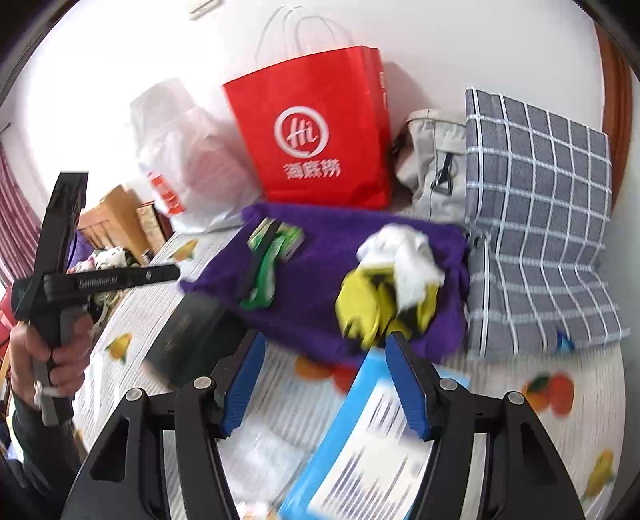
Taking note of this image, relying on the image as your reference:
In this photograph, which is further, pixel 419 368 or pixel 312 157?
pixel 312 157

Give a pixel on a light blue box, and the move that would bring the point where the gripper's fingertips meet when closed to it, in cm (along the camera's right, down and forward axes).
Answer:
(360, 436), offset (2.4, 7.9, 1.5)

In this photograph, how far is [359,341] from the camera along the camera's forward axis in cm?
20.6

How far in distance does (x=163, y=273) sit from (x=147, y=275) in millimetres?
20

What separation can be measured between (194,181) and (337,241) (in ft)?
0.879

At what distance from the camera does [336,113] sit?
0.287 meters

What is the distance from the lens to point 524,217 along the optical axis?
0.224 meters

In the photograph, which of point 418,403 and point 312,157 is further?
point 312,157

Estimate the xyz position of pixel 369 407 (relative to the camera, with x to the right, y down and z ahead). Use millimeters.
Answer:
(32, 99, 158)

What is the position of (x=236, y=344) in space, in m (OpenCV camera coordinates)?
(-0.107, 0.088, 0.275)

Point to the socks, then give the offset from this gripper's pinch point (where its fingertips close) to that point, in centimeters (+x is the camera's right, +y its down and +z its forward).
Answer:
[404, 256], offset (7.1, -5.0, 8.7)

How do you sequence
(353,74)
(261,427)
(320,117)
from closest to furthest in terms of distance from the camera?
(261,427), (353,74), (320,117)

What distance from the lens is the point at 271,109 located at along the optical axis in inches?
11.99

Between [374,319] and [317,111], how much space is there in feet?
0.933

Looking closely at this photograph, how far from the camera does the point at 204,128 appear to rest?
35.6 cm

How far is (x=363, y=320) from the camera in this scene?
0.664 ft

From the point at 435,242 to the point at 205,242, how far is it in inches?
16.44

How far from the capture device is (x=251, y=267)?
342 mm

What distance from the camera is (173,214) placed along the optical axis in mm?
425
